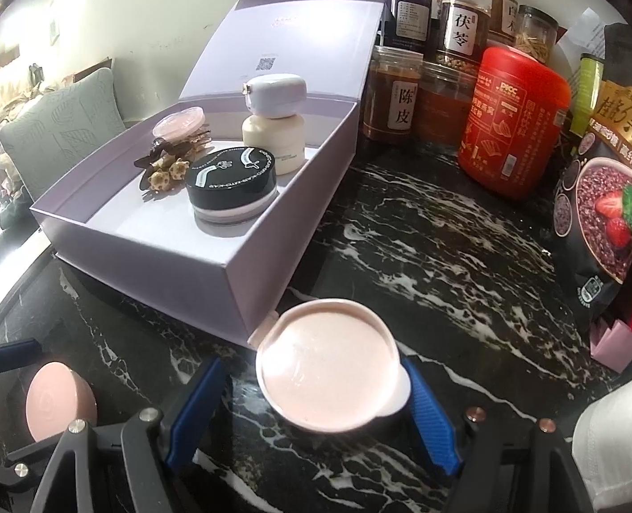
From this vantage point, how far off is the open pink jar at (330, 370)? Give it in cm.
10.3 cm.

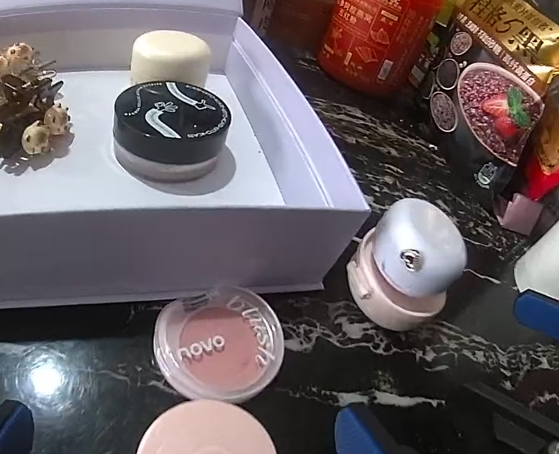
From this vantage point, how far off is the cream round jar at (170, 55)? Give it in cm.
22.7 cm.

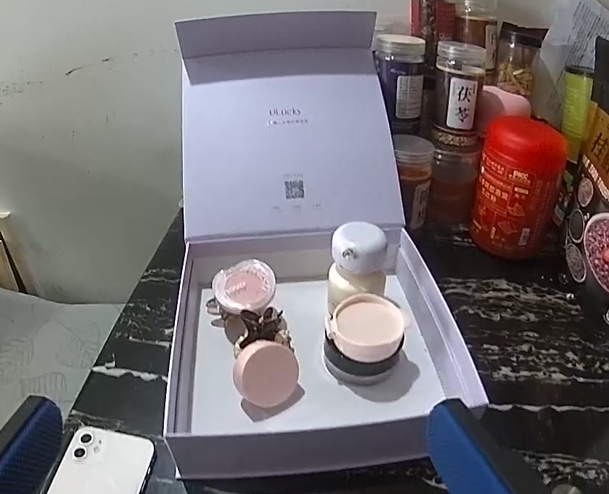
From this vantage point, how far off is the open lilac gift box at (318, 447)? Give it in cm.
28.0 cm.

